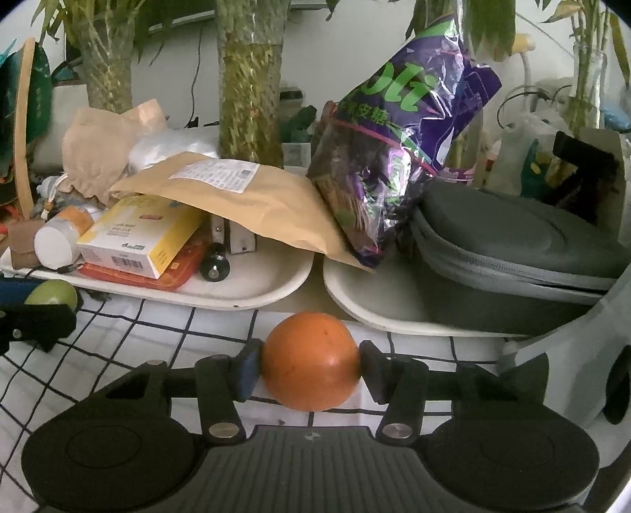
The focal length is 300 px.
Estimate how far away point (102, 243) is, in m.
0.220
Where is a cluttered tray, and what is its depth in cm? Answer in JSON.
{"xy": [264, 276], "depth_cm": 23.2}
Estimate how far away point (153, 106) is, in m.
0.344
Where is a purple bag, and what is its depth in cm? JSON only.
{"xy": [391, 132], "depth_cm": 19.3}
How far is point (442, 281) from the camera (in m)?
0.163
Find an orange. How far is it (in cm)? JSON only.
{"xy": [310, 357], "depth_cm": 11.6}
